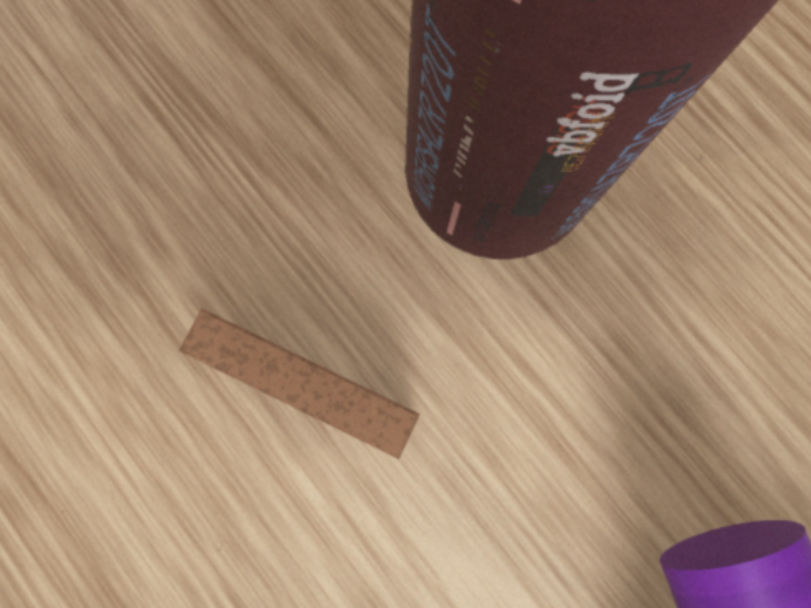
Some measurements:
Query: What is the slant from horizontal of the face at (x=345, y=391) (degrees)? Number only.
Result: 1
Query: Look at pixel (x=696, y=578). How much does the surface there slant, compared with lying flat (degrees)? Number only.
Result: 55
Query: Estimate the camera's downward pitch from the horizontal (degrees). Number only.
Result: 80
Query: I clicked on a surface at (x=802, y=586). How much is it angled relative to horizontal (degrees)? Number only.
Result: 19
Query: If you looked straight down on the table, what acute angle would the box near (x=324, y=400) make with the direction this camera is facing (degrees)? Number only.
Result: 69
